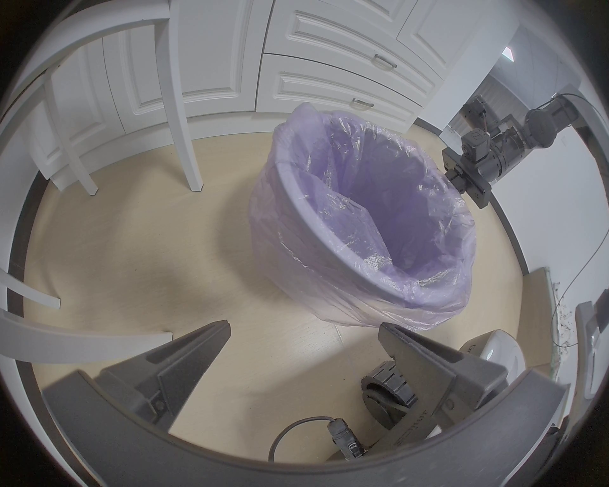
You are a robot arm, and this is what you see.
Question: From where this photo was taken, how far away is the spot at pixel [327, 381]? Reply in plain English.
Answer: The depth is 245 millimeters.

Question: Depth comparison between the spot at pixel [336, 348] and the spot at pixel [242, 132]: which is farther? Reply in plain English.
Answer: The spot at pixel [242, 132] is the more distant one.

Question: From where this photo was taken, how far away is the spot at pixel [214, 222]? Reply in plain English.
Answer: I'd say 323 millimeters.

Question: What depth does the camera see the spot at pixel [347, 353] at? Reply in plain English.
Answer: Its depth is about 277 millimeters.

Question: Compute the depth of the spot at pixel [371, 178] in camera coordinates. Reply in plain English.
Answer: I'd estimate 222 millimeters.

Question: What distance separates the spot at pixel [280, 343] from the camera? Reply in plain English.
Answer: Approximately 258 millimeters.

